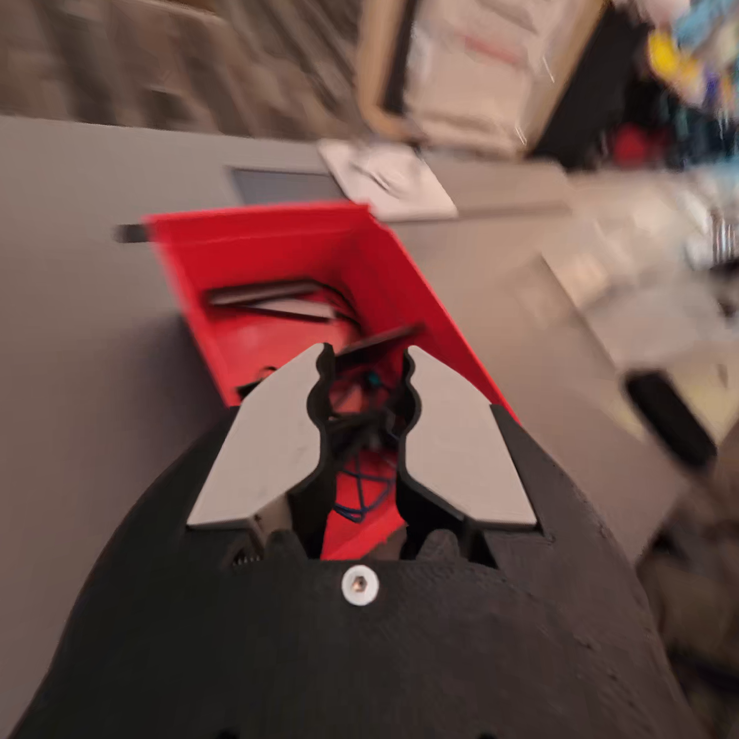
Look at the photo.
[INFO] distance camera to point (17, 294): 0.27m
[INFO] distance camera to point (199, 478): 0.07m
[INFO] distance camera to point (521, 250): 0.61m
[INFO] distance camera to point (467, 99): 0.39m
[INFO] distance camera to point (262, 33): 2.01m
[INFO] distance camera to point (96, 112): 1.27m
